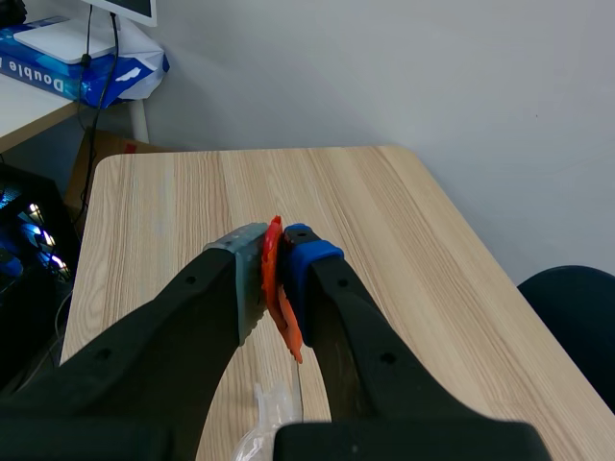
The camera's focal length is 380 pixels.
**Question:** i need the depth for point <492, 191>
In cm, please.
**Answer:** 77.8 cm

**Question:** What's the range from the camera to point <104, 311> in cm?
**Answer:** 43.5 cm

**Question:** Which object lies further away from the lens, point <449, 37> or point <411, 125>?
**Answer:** point <411, 125>

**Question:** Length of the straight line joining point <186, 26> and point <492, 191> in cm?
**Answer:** 71.7 cm

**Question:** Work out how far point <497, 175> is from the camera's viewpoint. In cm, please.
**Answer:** 75.3 cm

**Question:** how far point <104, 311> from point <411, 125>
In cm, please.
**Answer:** 62.2 cm

